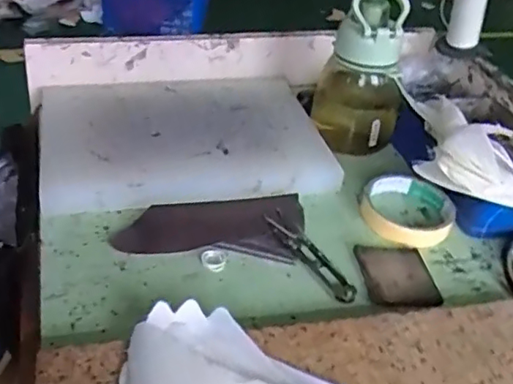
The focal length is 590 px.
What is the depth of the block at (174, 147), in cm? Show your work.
Edges: (40, 184), (338, 161)
Real span parallel to the image plane ≈ 32.8 cm
Apparent span = √((338 - 40)² + (184 - 161)²) = 299 px
Depth = focal length · real span / apparent span = 590 · 32.8 / 299 = 64.7 cm
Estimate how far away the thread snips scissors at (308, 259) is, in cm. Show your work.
Edges: (266, 215), (353, 301)
Real span parallel to the image plane ≈ 10.8 cm
Apparent span = √((353 - 266)² + (301 - 215)²) = 122 px
Depth = focal length · real span / apparent span = 590 · 10.8 / 122 = 52.2 cm
